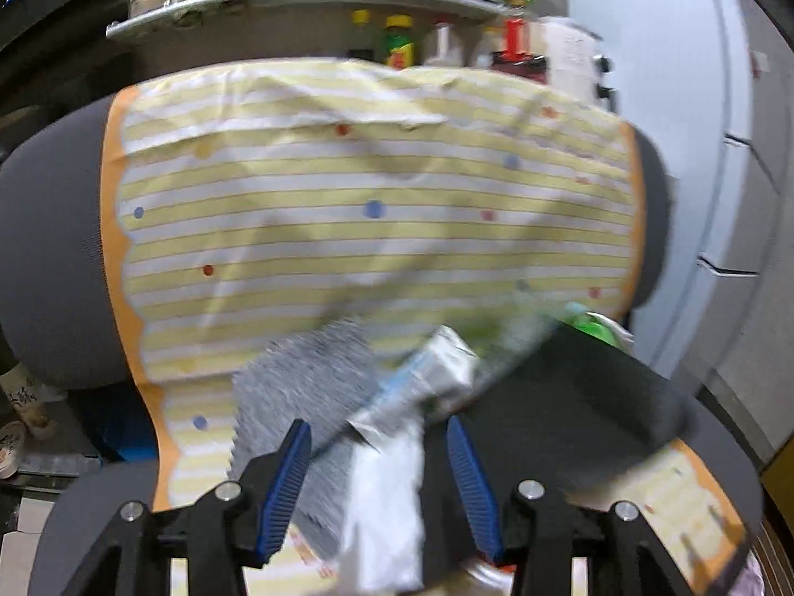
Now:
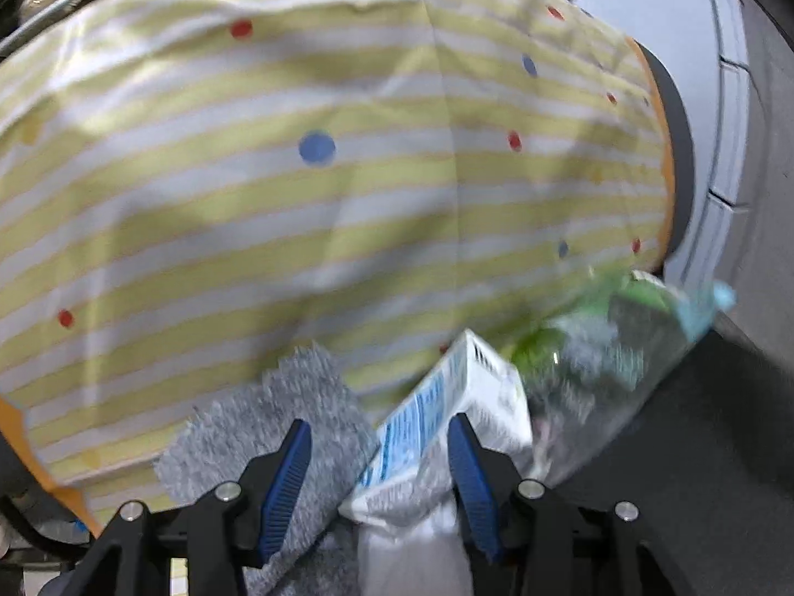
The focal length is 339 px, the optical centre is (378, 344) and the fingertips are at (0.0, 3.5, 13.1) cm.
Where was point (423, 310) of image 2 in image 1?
[420, 308]
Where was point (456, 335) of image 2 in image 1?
[439, 328]
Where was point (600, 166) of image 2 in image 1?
[561, 231]
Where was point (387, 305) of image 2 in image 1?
[398, 301]
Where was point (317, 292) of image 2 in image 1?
[361, 286]
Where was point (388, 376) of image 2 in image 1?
[393, 346]
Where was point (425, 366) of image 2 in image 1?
[417, 345]
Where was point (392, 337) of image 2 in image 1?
[399, 321]
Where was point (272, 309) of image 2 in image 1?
[335, 291]
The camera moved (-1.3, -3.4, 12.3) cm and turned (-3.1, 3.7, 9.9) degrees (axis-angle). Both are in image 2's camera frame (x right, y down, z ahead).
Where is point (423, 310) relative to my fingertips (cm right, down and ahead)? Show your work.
In image 1: (420, 308)
Lens distortion: small
Corrected for the turn = (420, 308) rotated by (3.1, -3.7, -9.9) degrees = (390, 285)
Disparity in x = 390 − 423 = -33 px
Pixels from centre = 390 − 378 = 12 px
Depth = (focal length × move right − pixels from centre × move ahead) / disparity = (339 × (-1.3) − 12 × 12.3) / (-33) = (-440.7 − 147.6) / (-33) = -588.3 / (-33) = 17.8 cm
Right of the camera = (x − centre x) × depth / focal length = (423 − 378) × 17.8 / 339 = 2.4 cm
Down from the camera = (y − centre y) × depth / focal length = (310 − 344) × 17.8 / 339 = -1.8 cm
From the fingertips = (right, down, depth) − fingertips = (2.4, -1.8, 17.8) − (0.0, 3.5, 13.1) = (2.4, -5.3, 4.7) cm
Between the fingers? no
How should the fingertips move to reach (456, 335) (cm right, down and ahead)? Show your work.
In image 1: (439, 328)
Lens distortion: small
Corrected for the turn = (439, 328) rotated by (3.1, -3.7, -9.9) degrees = (412, 302)
Disparity in x = 412 − 456 = -44 px
Pixels from centre = 412 − 378 = 34 px
Depth = (focal length × move right − pixels from centre × move ahead) / disparity = (339 × (-1.3) − 34 × 12.3) / (-44) = (-440.7 − 418.2) / (-44) = -858.9 / (-44) = 19.5 cm
Right of the camera = (x − centre x) × depth / focal length = (456 − 378) × 19.5 / 339 = 4.5 cm
Down from the camera = (y − centre y) × depth / focal length = (335 − 344) × 19.5 / 339 = -0.5 cm
From the fingertips = (right, down, depth) − fingertips = (4.5, -0.5, 19.5) − (0.0, 3.5, 13.1) = (4.5, -4.0, 6.4) cm
Between the fingers? no
